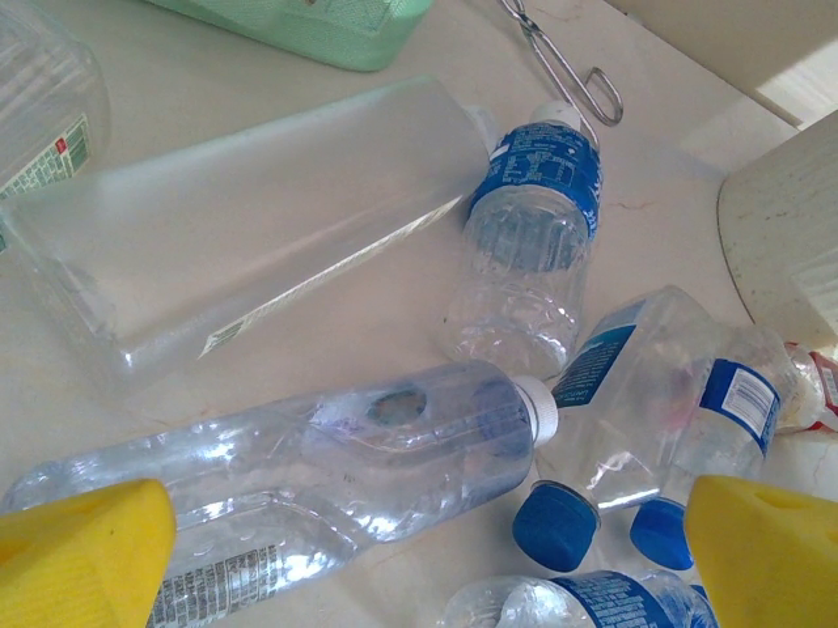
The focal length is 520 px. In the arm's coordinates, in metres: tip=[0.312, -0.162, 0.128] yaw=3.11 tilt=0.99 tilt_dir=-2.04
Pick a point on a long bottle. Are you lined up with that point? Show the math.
Long bottle: at (380, 452)
Where the gripper would land if lowered vertically: (305, 517)
Gap right in the picture: about 0.022 m
Gap up in the picture: about 0.020 m
Picture right, in the arm's axes = (cos(yaw), sin(yaw)) = (cos(3.11), sin(3.11)) = (-1.000, 0.032)
Picture up, in the arm's axes = (-sin(yaw), cos(yaw)) = (-0.032, -1.000)
Move = gap right * picture right + gap up * picture up = 0.022 * (-1.000, 0.032) + 0.020 * (-0.032, -1.000) = (-0.023, -0.019) m
Goal = tip + move = (0.312, -0.162) + (-0.023, -0.019) = (0.289, -0.181) m
Length of the move = sqrt((-0.023)^2 + (-0.019)^2) = 0.030 m
Lined up (within 0.02 m)? 0.030 >= 0.02, so no
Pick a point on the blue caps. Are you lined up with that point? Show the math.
Blue caps: at (557, 523)
Where the gripper would land if lowered vertically: (305, 517)
Gap right in the picture: about 0.108 m
Gap up in the picture: about -0.001 m
Picture right, in the arm's axes = (cos(yaw), sin(yaw)) = (cos(3.11), sin(3.11)) = (-1.000, 0.032)
Picture up, in the arm's axes = (-sin(yaw), cos(yaw)) = (-0.032, -1.000)
Move = gap right * picture right + gap up * picture up = 0.108 * (-1.000, 0.032) + (-0.001) * (-0.032, -1.000) = (-0.108, 0.004) m
Goal = tip + move = (0.312, -0.162) + (-0.108, 0.004) = (0.204, -0.158) m
Length of the move = sqrt((-0.108)^2 + 0.004^2) = 0.108 m
Lined up (within 0.02 m)? 0.108 >= 0.02, so no
